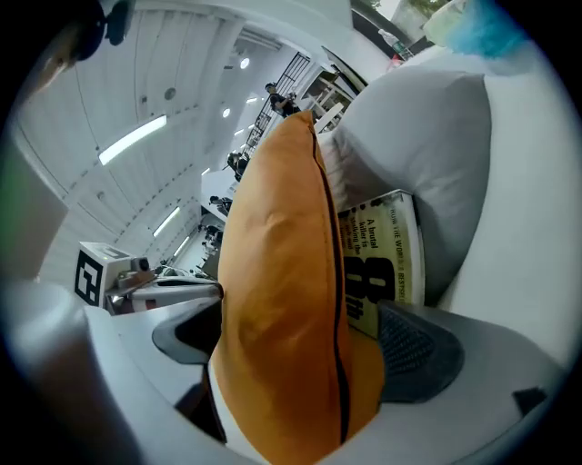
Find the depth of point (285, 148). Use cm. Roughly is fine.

It's about 16 cm away.

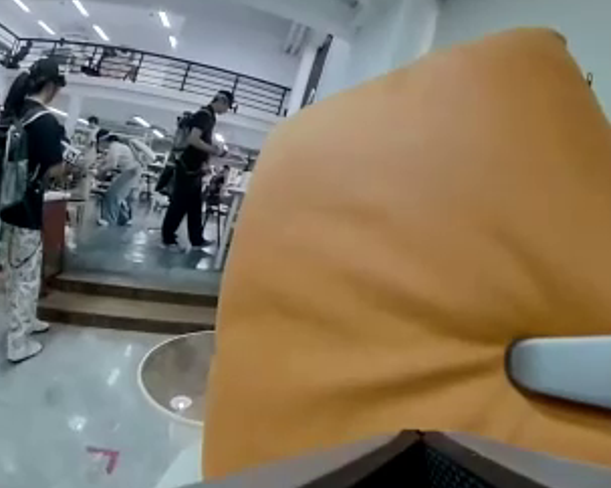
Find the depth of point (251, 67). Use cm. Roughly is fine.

It's about 696 cm away.

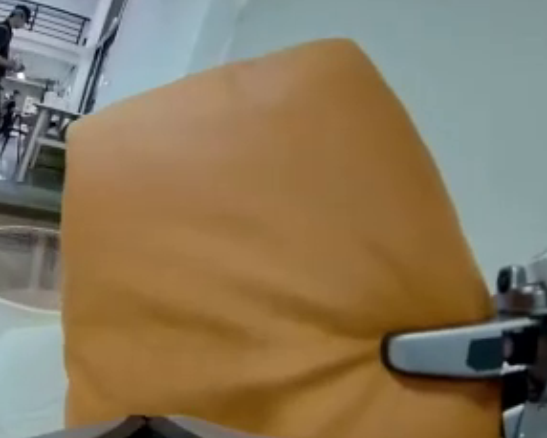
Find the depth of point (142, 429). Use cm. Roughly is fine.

It's about 8 cm away.

